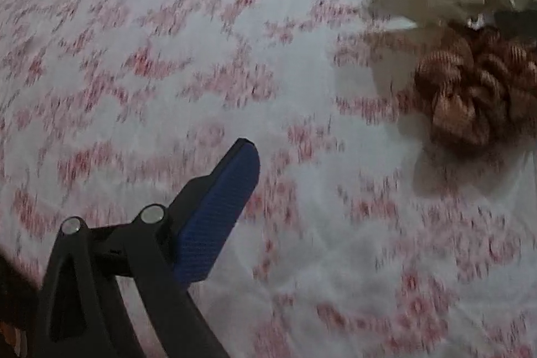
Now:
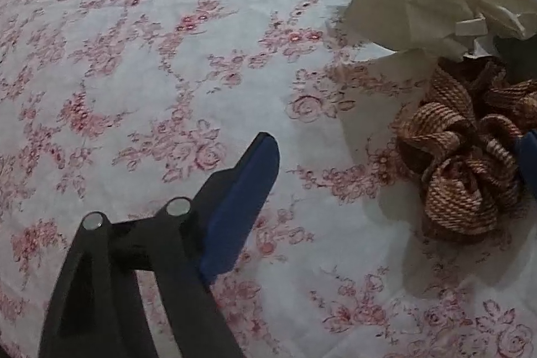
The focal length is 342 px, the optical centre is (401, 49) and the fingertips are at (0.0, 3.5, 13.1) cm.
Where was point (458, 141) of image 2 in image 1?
[459, 75]
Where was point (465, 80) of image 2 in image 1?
[467, 37]
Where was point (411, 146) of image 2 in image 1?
[424, 78]
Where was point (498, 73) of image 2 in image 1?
[494, 35]
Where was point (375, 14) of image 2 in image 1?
out of view
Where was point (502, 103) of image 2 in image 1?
[494, 51]
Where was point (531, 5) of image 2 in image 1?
out of view
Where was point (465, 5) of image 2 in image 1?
out of view
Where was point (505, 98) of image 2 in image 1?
[498, 50]
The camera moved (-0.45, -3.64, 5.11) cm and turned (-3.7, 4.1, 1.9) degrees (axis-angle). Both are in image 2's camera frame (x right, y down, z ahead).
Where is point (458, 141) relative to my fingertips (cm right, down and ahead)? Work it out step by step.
Same point in image 1: (459, 75)
Lens distortion: small
Corrected for the turn = (459, 75) rotated by (3.7, -4.1, -1.9) degrees = (434, 51)
Shift in y = 51 - 141 = -90 px
Pixels from centre = 51 - 49 = 2 px
Depth = (focal length · move down - pixels from centre · move ahead) / shift = (342 · (-3.64) - 2 · 5.11) / (-90) = (-1244.88 - 10.22) / (-90) = -1255.1 / (-90) = 13.9 cm
Right of the camera ≈ 2.4 cm
Down from the camera ≈ 3.9 cm
From the fingertips = (right, down, depth) - fingertips = (2.4, 3.9, 13.9) - (0.0, 3.5, 13.1) = (2.4, 0.4, 0.8) cm
If I closed now, would that point be between the fingertips? maybe
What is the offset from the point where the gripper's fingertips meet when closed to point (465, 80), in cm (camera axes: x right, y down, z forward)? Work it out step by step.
Same point in image 1: (467, 37)
Lens distortion: small
Corrected for the turn = (467, 37) rotated by (3.7, -4.1, -1.9) degrees = (441, 13)
Shift in y = 13 - 80 = -67 px
Pixels from centre = 13 - 49 = -36 px
Depth = (focal length · move down - pixels from centre · move ahead) / shift = (342 · (-3.64) - (-36) · 5.11) / (-67) = (-1244.88 - (-183.96)) / (-67) = -1060.92 / (-67) = 15.8 cm
Right of the camera = (x - centre x) · depth / focal length = (465 - 401) · 15.8 / 342 = 3.0 cm
Down from the camera = (y - centre y) · depth / focal length = (80 - 49) · 15.8 / 342 = 1.4 cm
From the fingertips = (right, down, depth) - fingertips = (3.0, 1.4, 15.8) - (0.0, 3.5, 13.1) = (3.0, -2.1, 2.7) cm
If I closed now, would that point be between the fingertips? no
